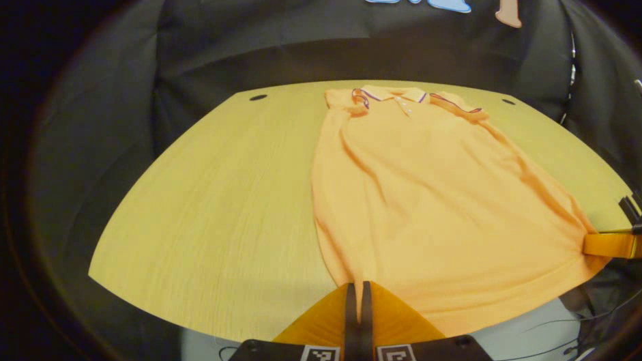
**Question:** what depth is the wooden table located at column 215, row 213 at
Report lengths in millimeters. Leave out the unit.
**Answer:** 244

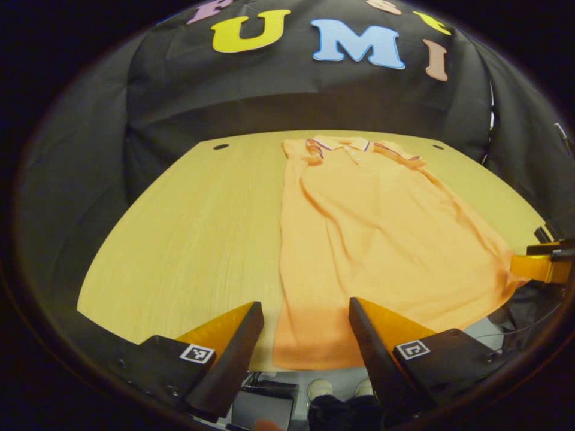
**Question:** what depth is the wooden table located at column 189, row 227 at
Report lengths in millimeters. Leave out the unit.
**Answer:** 280

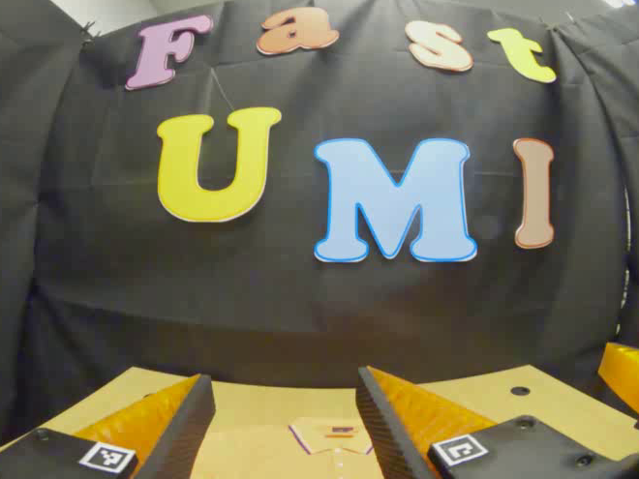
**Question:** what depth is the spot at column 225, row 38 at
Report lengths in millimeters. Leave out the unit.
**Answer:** 786

